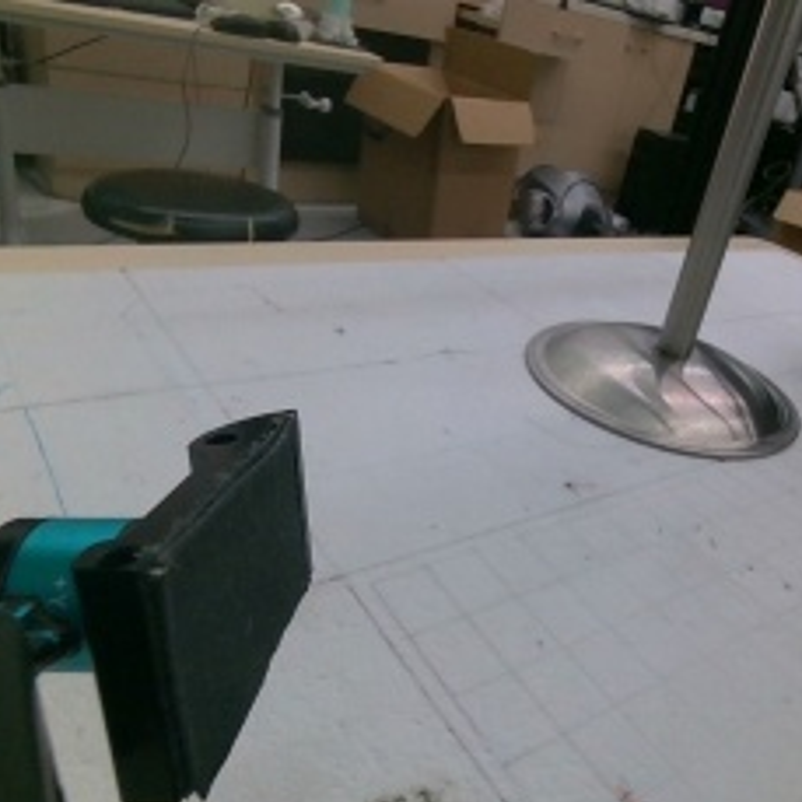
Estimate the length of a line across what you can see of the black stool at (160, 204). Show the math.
Real size ≈ 29.9 cm
Edges: (82, 204), (292, 204)
Apparent size = 292 - 82 = 210 px
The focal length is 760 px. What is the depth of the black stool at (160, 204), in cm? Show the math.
Distance from the camera = focal length · real size / apparent size = 760 · 29.9 / 210 = 108.2 cm
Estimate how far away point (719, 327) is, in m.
0.51
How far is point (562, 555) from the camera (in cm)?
26.7
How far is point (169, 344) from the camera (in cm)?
34.1
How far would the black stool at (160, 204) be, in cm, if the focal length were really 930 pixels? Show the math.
Distance from the camera = focal length · real size / apparent size = 930 · 29.9 / 210 = 132.4 cm
